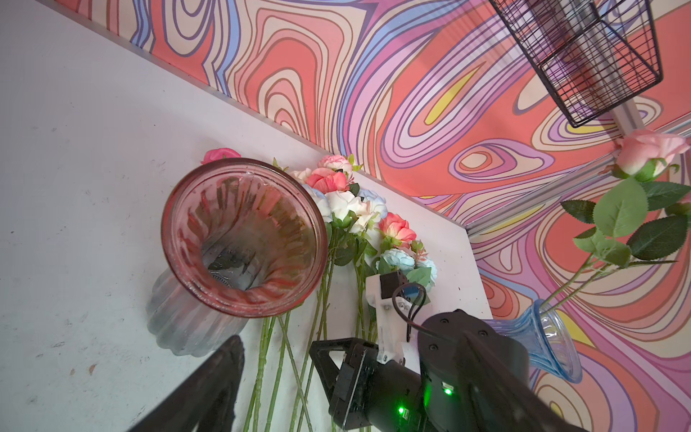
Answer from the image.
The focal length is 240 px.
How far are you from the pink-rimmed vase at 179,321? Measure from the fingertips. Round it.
0.19 m from the fingertips.

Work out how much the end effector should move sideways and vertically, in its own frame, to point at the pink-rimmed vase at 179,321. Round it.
Move 0.14 m to the left and 0.08 m down.

